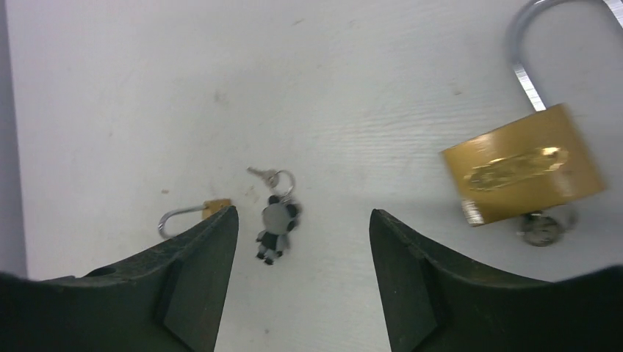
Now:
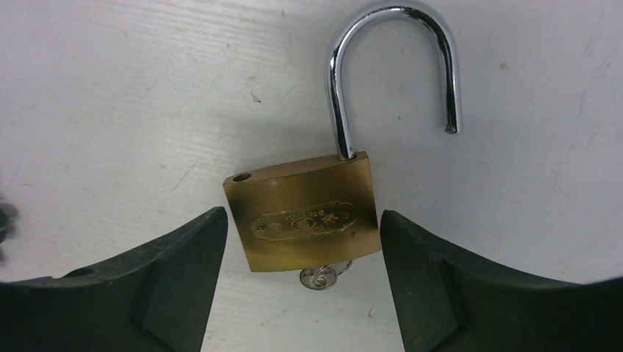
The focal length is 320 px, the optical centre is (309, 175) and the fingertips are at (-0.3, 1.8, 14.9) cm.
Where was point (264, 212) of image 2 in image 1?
[475, 166]
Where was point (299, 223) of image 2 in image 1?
[509, 169]
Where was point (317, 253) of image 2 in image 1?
[532, 197]
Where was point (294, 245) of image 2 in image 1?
[507, 191]
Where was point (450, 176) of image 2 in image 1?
out of view
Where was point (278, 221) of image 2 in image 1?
[489, 171]
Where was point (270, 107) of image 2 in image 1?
[469, 95]
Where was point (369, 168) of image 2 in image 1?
[570, 114]
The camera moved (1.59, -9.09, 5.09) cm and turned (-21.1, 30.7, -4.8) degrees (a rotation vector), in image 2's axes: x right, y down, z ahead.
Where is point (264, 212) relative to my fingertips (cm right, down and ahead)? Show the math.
Match in image 1: (475, 166)
Lens distortion: small
Without the rotation = (475, 166) rotated by (21.1, -30.7, 4.8) degrees = (299, 54)
Shift in y = 54 − 212 = -158 px
Pixels from centre = 54 − 175 = -121 px
Depth = (focal length × move down − pixels from centre × move ahead) ÷ shift = (320 × (-9.09) − (-121) × 5.09) ÷ (-158) = (-2908.8 − (-615.89)) ÷ (-158) = -2292.91 ÷ (-158) = 14.5 cm
Right of the camera = (x − centre x) × depth ÷ focal length = (264 − 309) × 14.5 ÷ 320 = -2.0 cm
Down from the camera = (y − centre y) × depth ÷ focal length = (212 − 175) × 14.5 ÷ 320 = 1.7 cm
From the fingertips = (right, down, depth) − fingertips = (-2.0, 1.7, 14.5) − (-0.3, 1.8, 14.9) = (-1.7, -0.1, -0.4) cm
Is that point where the fingertips would close? yes
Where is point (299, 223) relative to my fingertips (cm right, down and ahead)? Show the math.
Match in image 1: (509, 169)
Lens distortion: small
Without the rotation = (509, 169) rotated by (21.1, -30.7, 4.8) degrees = (325, 62)
Shift in y = 62 − 223 = -161 px
Pixels from centre = 62 − 175 = -113 px
Depth = (focal length × move down − pixels from centre × move ahead) ÷ shift = (320 × (-9.09) − (-113) × 5.09) ÷ (-161) = (-2908.8 − (-575.17)) ÷ (-161) = -2333.63 ÷ (-161) = 14.5 cm
Right of the camera = (x − centre x) × depth ÷ focal length = (299 − 309) × 14.5 ÷ 320 = -0.5 cm
Down from the camera = (y − centre y) × depth ÷ focal length = (223 − 175) × 14.5 ÷ 320 = 2.2 cm
From the fingertips = (right, down, depth) − fingertips = (-0.5, 2.2, 14.5) − (-0.3, 1.8, 14.9) = (-0.2, 0.4, -0.4) cm
Is that point where the fingertips would close? yes
